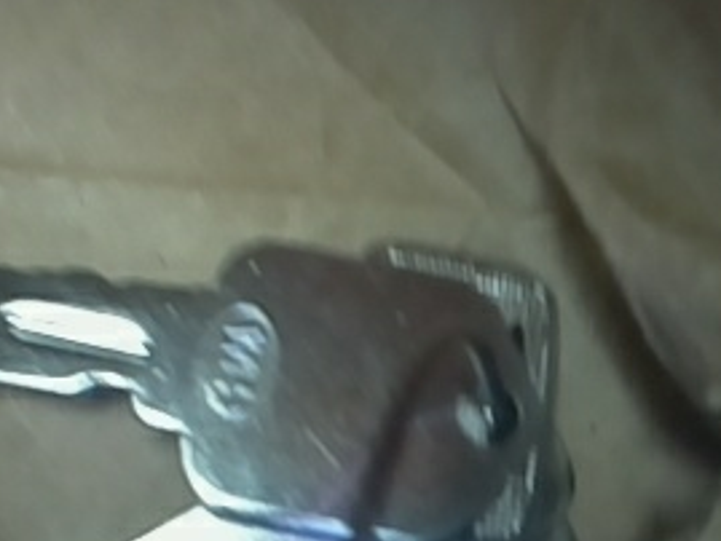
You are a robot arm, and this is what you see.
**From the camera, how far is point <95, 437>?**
7 cm.

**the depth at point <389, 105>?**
9 cm.

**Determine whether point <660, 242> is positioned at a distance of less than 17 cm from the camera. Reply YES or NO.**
YES.

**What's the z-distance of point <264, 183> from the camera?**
8 cm.

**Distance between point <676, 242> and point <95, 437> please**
5 cm.

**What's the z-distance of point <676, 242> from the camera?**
8 cm.

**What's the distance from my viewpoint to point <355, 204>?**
8 cm.

